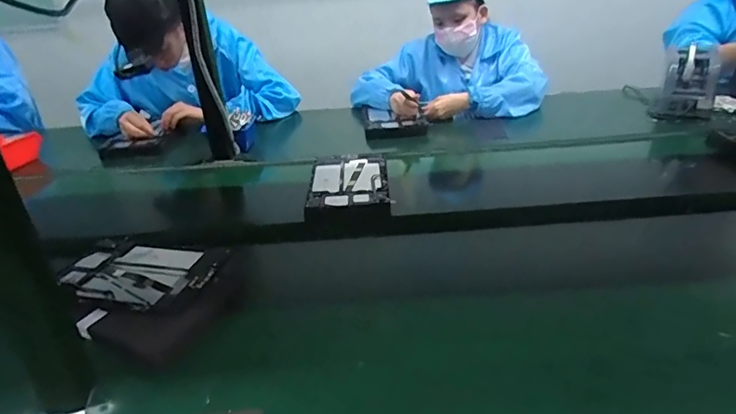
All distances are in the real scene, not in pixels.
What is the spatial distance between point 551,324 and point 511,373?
0.313 ft

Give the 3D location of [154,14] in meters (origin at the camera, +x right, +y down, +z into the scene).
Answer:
(-0.510, -0.459, 1.163)

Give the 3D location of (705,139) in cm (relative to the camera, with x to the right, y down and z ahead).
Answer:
(74.1, -14.8, 106.8)

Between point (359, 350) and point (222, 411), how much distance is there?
162mm

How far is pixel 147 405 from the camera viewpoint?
0.488 metres

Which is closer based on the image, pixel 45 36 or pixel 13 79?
pixel 13 79

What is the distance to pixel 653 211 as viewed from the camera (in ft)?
2.686

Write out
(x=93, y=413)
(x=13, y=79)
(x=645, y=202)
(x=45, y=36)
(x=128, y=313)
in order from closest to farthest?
(x=93, y=413) < (x=128, y=313) < (x=645, y=202) < (x=13, y=79) < (x=45, y=36)

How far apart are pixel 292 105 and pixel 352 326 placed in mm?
913

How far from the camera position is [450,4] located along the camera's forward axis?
1.370 m

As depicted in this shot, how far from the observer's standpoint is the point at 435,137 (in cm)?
118.9

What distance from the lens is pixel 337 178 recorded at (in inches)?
37.52

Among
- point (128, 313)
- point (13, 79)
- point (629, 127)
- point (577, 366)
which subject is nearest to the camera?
point (577, 366)

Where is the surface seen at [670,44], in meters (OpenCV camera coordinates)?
(0.925, -0.497, 1.485)

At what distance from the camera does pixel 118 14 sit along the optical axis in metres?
1.150

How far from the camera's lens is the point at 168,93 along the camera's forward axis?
1390mm

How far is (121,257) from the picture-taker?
73.7 cm

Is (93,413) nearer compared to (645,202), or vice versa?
(93,413)

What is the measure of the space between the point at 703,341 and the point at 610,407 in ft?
0.486

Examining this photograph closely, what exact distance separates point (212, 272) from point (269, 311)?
0.416ft

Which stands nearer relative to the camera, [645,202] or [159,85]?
[645,202]

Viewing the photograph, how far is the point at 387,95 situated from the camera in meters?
1.294

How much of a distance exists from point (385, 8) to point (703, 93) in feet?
3.158
